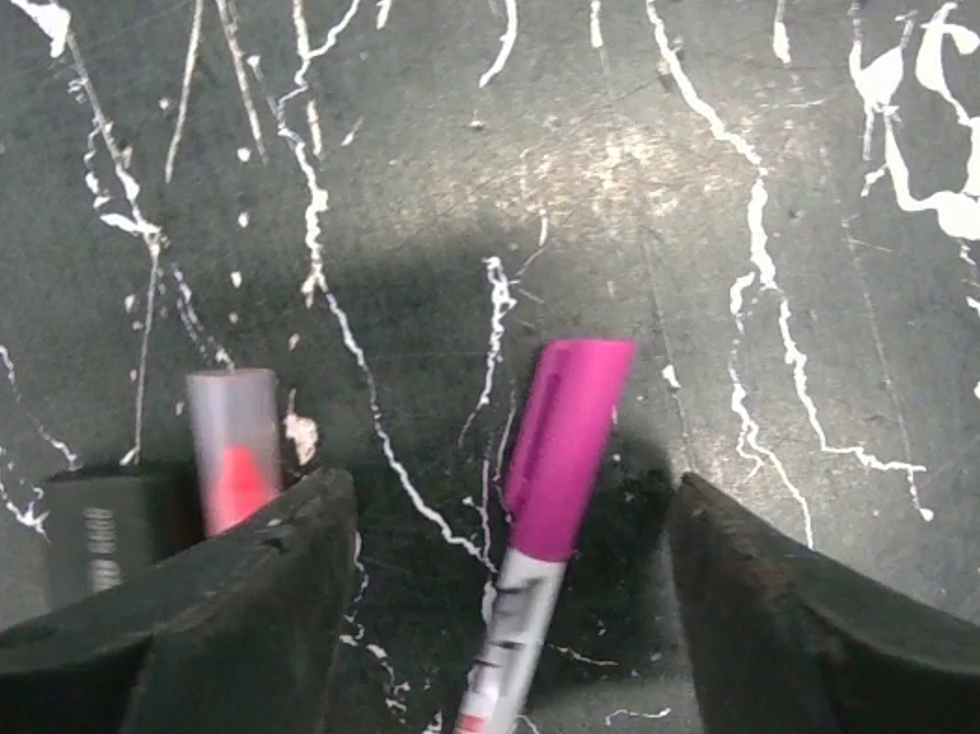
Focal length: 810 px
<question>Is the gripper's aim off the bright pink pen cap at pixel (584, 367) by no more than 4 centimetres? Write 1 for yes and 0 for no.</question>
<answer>1</answer>
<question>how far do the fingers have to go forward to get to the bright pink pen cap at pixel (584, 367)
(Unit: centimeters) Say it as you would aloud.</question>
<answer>One centimetre</answer>
